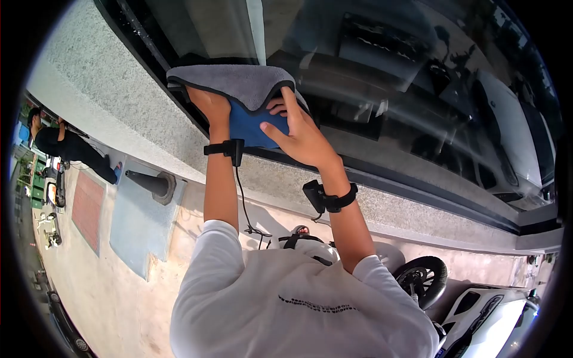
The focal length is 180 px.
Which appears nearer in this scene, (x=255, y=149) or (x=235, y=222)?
(x=235, y=222)

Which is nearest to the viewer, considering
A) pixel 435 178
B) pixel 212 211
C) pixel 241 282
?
pixel 241 282

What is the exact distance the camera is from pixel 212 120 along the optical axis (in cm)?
37.3

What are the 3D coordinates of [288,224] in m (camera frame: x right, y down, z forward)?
(-0.008, 0.348, 1.435)

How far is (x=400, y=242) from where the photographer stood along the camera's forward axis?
131.4cm

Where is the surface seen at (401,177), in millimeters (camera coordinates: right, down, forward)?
(381, -10, 545)

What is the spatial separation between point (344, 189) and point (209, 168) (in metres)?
0.287

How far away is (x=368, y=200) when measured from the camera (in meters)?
0.559

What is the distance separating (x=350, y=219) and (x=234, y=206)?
0.247m

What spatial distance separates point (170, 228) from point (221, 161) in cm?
153.4

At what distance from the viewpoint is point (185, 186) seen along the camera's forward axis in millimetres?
1569

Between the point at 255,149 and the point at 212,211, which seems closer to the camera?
the point at 212,211

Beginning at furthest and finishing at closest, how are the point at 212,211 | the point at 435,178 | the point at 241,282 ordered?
the point at 435,178, the point at 212,211, the point at 241,282

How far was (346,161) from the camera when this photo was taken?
0.576 m

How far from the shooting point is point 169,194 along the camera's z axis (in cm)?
147.0

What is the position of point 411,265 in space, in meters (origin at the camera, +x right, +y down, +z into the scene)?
(1.004, 0.696, 1.141)

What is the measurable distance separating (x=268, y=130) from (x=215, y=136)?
162 mm

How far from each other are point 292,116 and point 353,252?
0.939ft

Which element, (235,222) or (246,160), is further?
(246,160)

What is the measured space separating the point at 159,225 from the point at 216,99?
1.672m

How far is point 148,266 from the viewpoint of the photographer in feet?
4.462

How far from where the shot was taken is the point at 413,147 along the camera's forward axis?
1.286 m

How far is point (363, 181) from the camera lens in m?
0.554
